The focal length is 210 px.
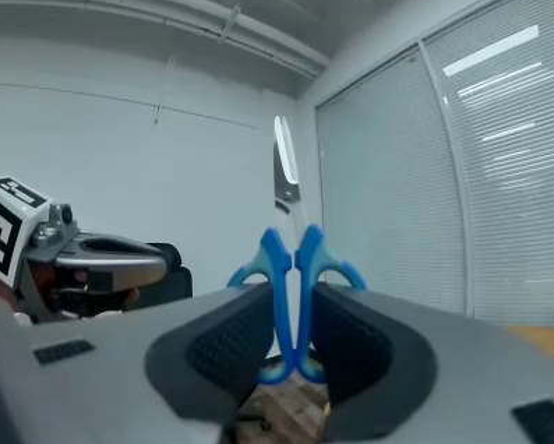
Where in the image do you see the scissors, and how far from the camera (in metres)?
(306,268), 0.118 metres

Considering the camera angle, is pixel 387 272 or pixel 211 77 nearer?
pixel 387 272

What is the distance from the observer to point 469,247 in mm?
838

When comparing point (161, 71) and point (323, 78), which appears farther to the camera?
point (323, 78)

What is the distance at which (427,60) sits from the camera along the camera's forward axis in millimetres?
862

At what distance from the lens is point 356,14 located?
121.7cm

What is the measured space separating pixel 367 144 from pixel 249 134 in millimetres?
1013

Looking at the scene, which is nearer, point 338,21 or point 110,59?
point 110,59

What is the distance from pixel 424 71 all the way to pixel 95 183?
2.30 metres

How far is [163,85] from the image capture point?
1379 mm

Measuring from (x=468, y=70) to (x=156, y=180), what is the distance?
209.7 centimetres

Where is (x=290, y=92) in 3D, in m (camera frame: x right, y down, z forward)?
(0.142, -1.380, 1.982)

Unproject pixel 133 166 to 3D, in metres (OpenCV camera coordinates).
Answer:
(-1.032, -0.353, 1.312)

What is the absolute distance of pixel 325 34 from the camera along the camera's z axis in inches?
61.21

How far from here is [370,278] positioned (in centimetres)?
139.2

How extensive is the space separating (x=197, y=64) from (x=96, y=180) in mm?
1289

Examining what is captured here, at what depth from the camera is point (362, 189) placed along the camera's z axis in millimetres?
1430

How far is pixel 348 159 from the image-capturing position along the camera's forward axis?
1524mm
